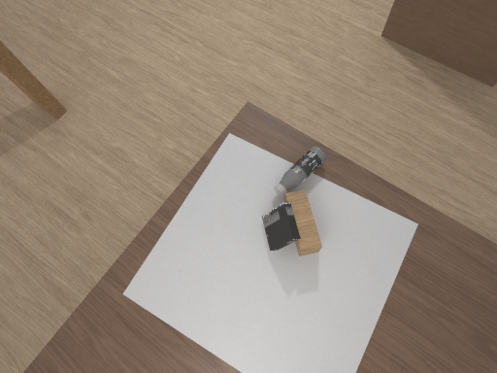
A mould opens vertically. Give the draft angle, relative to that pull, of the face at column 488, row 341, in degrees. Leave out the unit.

90

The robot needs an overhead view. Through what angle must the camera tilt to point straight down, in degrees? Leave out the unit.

22

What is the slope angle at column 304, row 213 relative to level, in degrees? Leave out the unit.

0

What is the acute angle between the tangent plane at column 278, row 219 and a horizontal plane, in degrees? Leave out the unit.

54

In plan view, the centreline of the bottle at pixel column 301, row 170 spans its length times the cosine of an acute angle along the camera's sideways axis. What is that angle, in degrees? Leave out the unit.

44

